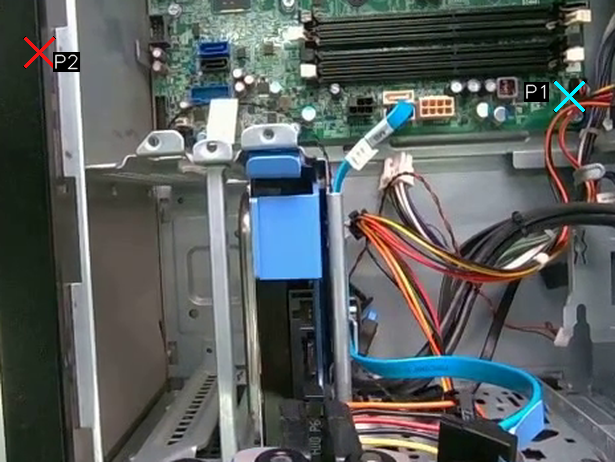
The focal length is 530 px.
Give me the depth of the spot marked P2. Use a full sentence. From the viewpoint of this photo, the spot marked P2 is 14.4 centimetres away.
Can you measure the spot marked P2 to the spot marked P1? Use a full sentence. Taking depth into account, the spot marked P2 and the spot marked P1 are 27.2 centimetres apart.
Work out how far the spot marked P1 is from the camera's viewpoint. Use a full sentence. In this image, the depth of the spot marked P1 is roughly 29.8 centimetres.
